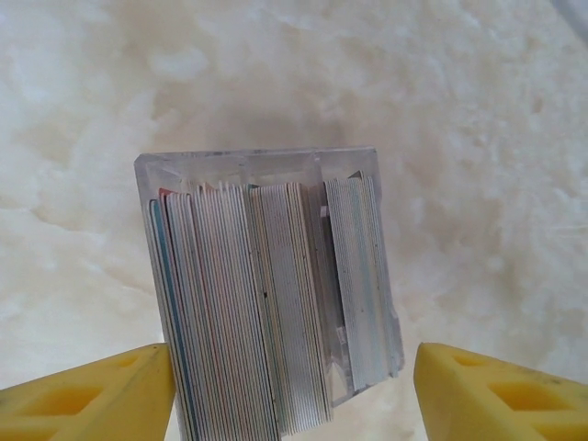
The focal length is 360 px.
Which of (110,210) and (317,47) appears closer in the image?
(110,210)

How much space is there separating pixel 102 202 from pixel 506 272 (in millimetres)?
264

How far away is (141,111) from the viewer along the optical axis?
0.541 feet

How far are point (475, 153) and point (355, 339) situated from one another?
0.635 feet

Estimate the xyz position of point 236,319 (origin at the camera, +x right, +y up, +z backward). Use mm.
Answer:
(-15, -24, -92)

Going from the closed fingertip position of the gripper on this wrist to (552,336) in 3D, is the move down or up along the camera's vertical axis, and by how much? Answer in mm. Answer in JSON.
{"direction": "down", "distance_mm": 53}

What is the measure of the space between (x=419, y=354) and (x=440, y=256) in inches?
6.22

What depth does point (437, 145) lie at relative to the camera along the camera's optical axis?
23.6 cm

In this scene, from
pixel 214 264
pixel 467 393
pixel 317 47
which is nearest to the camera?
pixel 467 393

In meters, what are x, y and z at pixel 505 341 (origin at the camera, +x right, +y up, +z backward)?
(0.153, -0.085, -0.259)

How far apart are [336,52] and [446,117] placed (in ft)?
0.287

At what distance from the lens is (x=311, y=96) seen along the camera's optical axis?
200 mm

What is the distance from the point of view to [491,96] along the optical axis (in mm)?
258

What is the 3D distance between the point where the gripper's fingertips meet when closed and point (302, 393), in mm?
12

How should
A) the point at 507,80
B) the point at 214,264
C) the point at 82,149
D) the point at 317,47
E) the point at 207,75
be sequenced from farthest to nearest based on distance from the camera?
the point at 507,80 > the point at 317,47 > the point at 207,75 > the point at 82,149 > the point at 214,264

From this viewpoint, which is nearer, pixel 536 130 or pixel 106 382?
pixel 106 382

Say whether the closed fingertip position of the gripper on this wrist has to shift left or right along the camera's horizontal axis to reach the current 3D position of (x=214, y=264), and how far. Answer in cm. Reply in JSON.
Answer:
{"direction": "left", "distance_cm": 2.1}

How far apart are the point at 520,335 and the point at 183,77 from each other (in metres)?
0.285

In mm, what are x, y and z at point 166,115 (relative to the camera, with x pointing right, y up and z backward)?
(-60, 51, -169)

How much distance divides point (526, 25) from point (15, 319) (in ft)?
1.221

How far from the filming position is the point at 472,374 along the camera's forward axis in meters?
0.072

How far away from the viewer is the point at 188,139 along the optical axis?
17.3 centimetres

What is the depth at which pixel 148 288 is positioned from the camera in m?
0.165

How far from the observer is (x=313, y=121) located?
0.200m

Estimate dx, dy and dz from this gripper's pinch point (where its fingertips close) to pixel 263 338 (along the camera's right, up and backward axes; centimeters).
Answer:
(-0.9, 0.6, 0.0)

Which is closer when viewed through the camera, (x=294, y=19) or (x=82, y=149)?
(x=82, y=149)

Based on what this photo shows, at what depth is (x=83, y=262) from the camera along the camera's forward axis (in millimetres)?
155
